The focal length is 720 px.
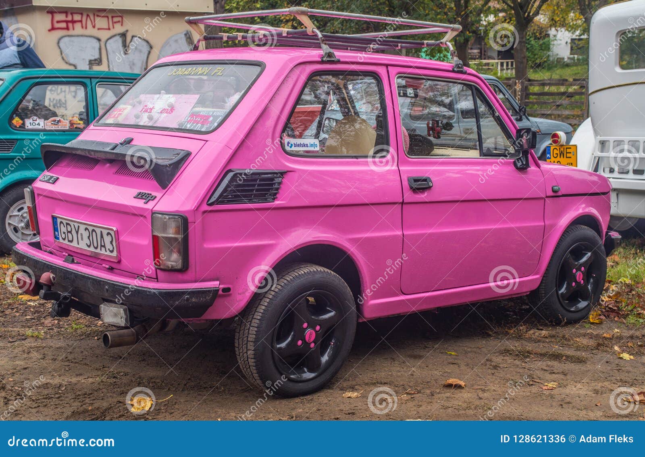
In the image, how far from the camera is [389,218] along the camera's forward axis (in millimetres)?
4363

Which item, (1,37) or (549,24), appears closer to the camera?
(1,37)

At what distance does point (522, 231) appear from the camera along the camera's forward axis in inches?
204

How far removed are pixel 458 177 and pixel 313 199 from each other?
122 centimetres

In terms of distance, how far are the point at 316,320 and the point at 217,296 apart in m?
0.65

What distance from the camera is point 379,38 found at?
5.14m

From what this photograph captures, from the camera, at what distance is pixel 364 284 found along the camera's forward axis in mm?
4293

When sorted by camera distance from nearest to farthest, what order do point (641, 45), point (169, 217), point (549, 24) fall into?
1. point (169, 217)
2. point (641, 45)
3. point (549, 24)

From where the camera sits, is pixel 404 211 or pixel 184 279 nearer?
pixel 184 279

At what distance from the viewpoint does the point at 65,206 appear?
424 cm

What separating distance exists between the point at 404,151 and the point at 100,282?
2.00 m

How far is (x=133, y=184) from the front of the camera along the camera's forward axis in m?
3.84

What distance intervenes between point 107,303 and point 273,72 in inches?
61.2

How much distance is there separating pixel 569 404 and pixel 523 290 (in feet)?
4.51

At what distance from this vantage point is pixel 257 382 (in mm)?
3869

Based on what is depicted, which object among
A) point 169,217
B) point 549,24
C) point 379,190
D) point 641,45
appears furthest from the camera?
point 549,24

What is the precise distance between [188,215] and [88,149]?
3.27ft

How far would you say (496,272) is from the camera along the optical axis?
200 inches

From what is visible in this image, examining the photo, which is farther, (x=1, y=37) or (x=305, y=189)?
(x=1, y=37)

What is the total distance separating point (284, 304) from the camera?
12.6ft

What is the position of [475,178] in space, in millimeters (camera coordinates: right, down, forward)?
(1028, -333, 4828)

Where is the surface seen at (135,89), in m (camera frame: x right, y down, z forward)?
(-1.23, -0.91, 4.74)

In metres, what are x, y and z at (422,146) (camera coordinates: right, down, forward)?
(0.65, -0.53, 4.66)
